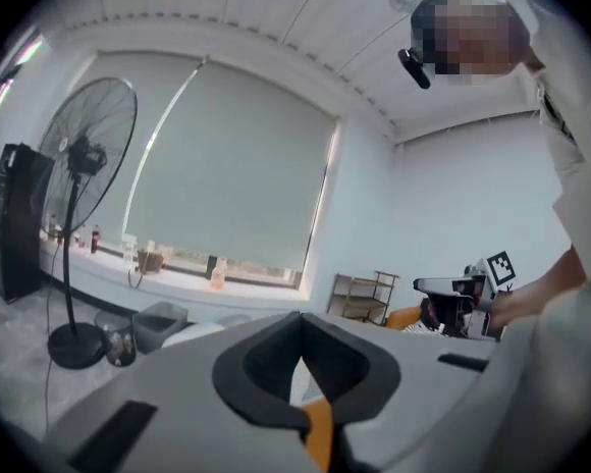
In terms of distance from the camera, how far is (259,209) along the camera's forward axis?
1.394 m

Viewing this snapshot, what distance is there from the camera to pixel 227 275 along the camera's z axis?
137.6cm

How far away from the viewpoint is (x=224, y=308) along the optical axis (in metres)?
1.088

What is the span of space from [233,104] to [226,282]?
1740 mm

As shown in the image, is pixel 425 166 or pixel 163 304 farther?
pixel 425 166

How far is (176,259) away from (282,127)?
5.410ft

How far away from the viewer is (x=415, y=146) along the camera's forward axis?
5.696ft

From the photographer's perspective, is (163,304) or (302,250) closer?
(163,304)

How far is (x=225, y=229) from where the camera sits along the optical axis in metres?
1.275

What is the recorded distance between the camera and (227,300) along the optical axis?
109.5 centimetres

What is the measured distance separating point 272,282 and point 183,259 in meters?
0.884

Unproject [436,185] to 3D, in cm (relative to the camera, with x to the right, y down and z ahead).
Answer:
(173.1, -64.0, 143.9)

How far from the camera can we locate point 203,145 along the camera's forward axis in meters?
1.130

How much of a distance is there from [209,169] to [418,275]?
2408 millimetres

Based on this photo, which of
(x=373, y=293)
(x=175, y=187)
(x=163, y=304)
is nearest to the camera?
(x=163, y=304)

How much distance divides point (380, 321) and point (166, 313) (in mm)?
2221

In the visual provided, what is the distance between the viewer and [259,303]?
1.203 metres

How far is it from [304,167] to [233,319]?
5.151ft

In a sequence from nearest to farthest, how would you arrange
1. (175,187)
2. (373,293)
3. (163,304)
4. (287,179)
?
(163,304)
(175,187)
(287,179)
(373,293)

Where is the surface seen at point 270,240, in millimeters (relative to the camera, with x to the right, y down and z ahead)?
(-239, 34, 1457)

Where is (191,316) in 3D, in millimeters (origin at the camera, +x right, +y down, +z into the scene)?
(-804, 614, 975)

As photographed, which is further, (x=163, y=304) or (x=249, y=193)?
(x=249, y=193)

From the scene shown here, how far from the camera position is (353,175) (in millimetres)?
1602
